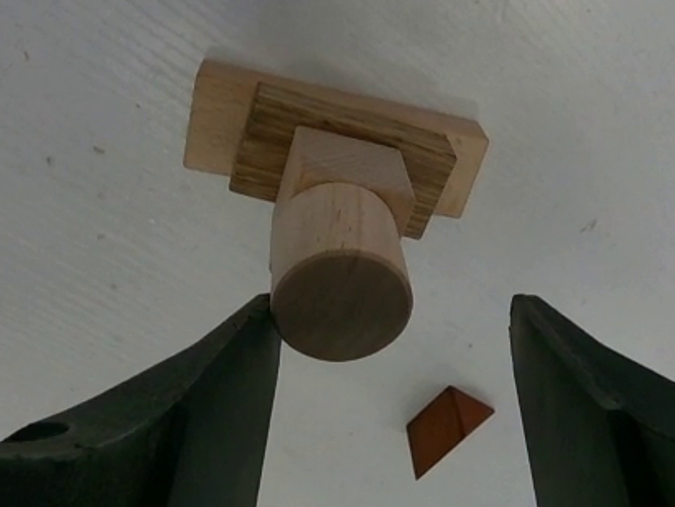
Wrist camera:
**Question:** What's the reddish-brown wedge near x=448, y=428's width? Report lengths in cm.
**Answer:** Around 2.1 cm.

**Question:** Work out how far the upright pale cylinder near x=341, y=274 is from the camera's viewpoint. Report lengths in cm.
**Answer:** Around 12.5 cm.

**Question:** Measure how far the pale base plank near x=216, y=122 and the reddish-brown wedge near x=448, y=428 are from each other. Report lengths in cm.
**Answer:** Around 15.1 cm.

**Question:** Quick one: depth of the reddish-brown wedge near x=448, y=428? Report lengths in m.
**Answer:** Around 0.258 m.

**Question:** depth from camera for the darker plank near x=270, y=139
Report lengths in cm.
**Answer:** Around 17.7 cm.

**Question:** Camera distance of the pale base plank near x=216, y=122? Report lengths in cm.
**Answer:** Around 18.6 cm.

